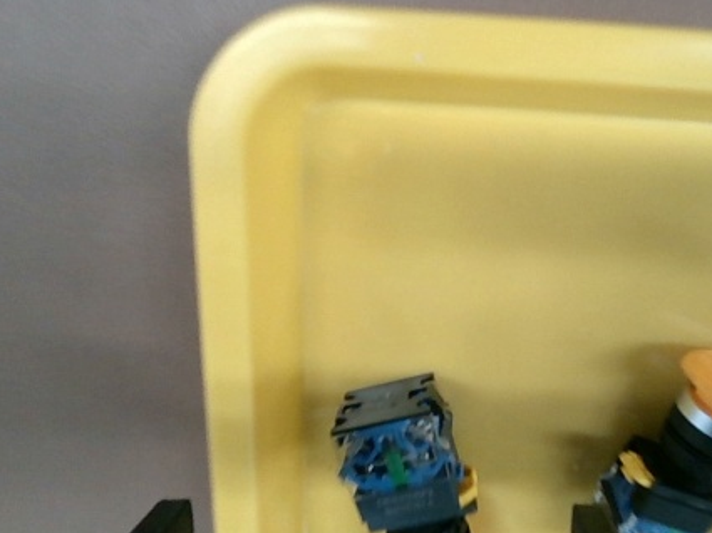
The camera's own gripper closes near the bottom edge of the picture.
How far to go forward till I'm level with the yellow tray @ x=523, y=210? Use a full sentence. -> The forward distance from the fingertips along the gripper's pointing direction to the yellow tray @ x=523, y=210 is 5.0 cm.
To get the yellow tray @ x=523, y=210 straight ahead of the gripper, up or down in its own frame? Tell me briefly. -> Shift up.
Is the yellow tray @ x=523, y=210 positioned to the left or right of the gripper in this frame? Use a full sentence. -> To bring the tool in line with the yellow tray @ x=523, y=210, nudge it right.
